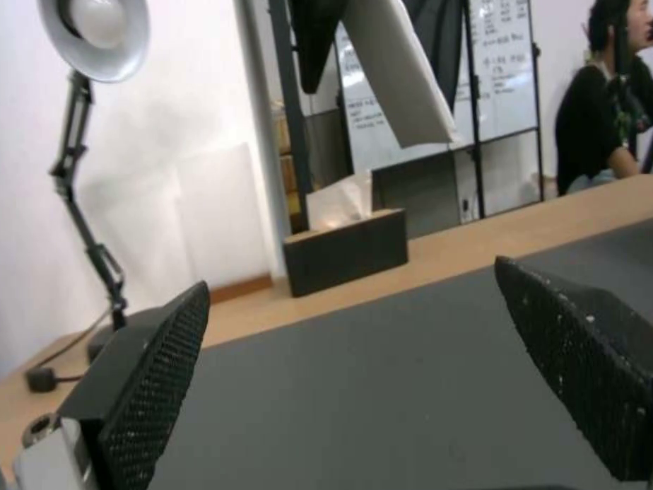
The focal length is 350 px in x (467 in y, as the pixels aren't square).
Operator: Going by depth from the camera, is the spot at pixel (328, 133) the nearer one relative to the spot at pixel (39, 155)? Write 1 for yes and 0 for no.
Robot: 0
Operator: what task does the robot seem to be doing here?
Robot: No clear task is visible; the open gripper is just over a mostly empty dark desk surface.
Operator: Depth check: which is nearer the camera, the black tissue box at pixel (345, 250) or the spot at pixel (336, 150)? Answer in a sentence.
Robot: In the comparison between the black tissue box at pixel (345, 250) and the spot at pixel (336, 150), the closer to the camera is the black tissue box at pixel (345, 250).
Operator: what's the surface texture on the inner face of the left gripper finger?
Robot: It has a fine, bumpy grid-like texture.
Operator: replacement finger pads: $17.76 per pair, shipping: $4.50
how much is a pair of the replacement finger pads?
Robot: A pair costs $17.76.
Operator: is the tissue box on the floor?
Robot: No, it's sitting on the desk.
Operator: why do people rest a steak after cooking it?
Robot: Resting helps the meat hold on to its juices when it's cut.
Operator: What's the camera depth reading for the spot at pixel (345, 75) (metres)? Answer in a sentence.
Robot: From where the picture was taken, the spot at pixel (345, 75) is about 2.15 metres away.
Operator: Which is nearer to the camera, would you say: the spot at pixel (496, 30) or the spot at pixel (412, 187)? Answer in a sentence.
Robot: Comparing the spot at pixel (496, 30) with the spot at pixel (412, 187), the nearer to the camera is the spot at pixel (496, 30).
